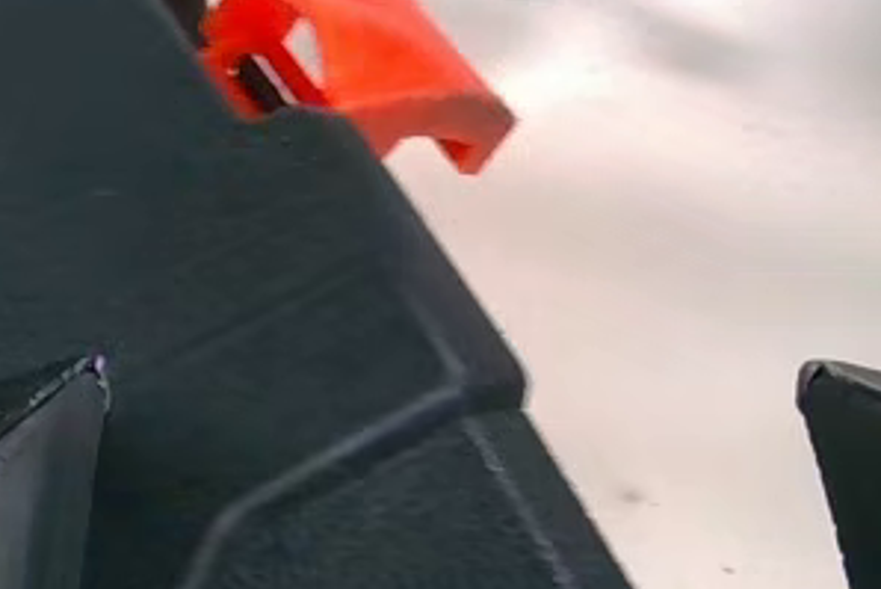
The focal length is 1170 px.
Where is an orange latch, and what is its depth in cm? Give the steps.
Pixel: (379, 63)
Endpoints: (210, 15), (497, 99)
Apparent span = sqrt((497 - 210)^2 + (99 - 15)^2) = 299 px
Physical span: about 3.6 cm
Distance from the camera = focal length * physical span / apparent span = 1170 * 3.6 / 299 = 14.1 cm
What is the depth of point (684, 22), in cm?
21.4
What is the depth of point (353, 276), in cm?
11.3
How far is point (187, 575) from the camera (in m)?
0.10
